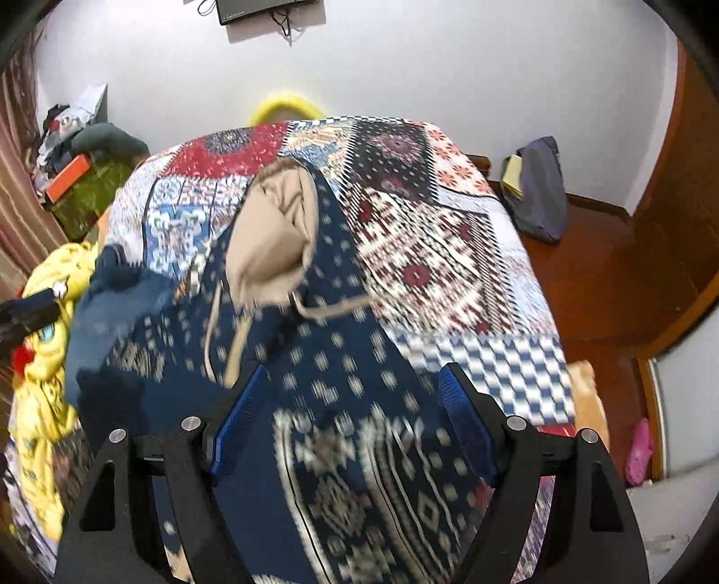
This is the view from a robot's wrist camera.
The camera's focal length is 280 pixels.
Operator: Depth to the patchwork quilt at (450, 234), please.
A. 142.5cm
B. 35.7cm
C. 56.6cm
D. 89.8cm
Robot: B
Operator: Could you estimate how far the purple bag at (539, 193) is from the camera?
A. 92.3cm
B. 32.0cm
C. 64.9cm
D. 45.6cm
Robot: A
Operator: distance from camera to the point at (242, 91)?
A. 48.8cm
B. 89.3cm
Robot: B
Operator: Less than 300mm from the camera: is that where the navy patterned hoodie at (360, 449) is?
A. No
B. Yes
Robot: B
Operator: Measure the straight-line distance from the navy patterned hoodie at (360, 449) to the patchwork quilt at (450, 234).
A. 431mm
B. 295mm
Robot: B
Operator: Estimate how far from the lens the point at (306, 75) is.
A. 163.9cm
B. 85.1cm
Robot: B
